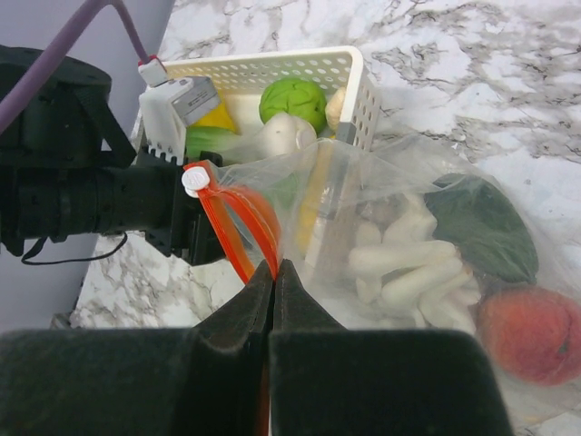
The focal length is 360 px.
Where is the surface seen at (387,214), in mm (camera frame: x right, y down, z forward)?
(71, -4, 270)

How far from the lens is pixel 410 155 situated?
0.340 m

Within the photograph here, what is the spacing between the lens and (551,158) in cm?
27.7

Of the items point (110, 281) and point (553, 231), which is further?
point (110, 281)

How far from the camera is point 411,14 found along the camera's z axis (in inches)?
14.01

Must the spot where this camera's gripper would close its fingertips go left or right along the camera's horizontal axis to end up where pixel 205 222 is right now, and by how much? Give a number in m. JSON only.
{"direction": "left", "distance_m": 0.069}

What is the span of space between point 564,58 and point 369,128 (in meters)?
0.161

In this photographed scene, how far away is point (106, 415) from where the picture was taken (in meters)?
0.029

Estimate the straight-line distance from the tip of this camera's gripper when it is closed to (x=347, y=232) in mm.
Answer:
143

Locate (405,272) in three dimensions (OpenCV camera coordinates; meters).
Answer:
(0.076, 0.035, 0.240)

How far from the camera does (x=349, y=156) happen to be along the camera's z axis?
0.926ft

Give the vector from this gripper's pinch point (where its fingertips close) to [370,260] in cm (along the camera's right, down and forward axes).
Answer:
(6.0, 0.8, 10.0)

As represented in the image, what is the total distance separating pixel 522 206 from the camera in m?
0.284

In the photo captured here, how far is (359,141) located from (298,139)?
2.32 inches

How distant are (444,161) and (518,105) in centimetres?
7.2

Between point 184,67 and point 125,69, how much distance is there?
0.265 meters

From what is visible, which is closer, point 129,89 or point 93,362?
point 93,362

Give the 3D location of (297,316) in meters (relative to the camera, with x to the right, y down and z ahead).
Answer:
(0.001, 0.023, 0.086)

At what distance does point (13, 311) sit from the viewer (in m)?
0.631

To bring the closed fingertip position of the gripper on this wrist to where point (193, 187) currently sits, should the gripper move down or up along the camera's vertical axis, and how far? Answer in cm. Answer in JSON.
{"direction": "up", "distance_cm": 3.7}

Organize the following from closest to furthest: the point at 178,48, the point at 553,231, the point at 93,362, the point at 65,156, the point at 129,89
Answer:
the point at 93,362 < the point at 65,156 < the point at 553,231 < the point at 178,48 < the point at 129,89

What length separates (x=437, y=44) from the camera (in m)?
0.338

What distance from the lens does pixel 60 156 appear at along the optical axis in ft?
0.749

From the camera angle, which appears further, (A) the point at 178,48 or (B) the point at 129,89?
(B) the point at 129,89

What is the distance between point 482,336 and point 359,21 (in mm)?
337

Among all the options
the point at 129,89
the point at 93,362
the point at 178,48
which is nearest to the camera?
the point at 93,362
